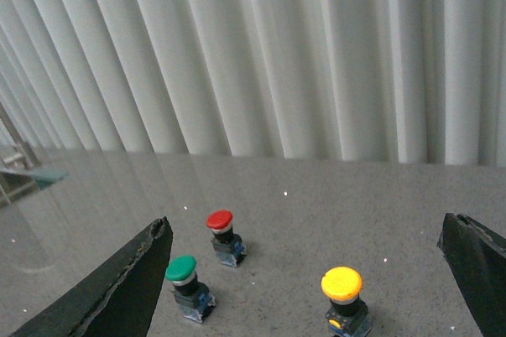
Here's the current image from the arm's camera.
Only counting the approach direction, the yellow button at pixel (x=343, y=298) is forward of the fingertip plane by 12.2 centimetres.
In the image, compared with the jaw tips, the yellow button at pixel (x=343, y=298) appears lower.
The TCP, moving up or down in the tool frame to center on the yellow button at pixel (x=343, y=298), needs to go 20.1 centimetres down.
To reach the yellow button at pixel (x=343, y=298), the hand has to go right.
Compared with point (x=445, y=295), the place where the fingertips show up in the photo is higher.
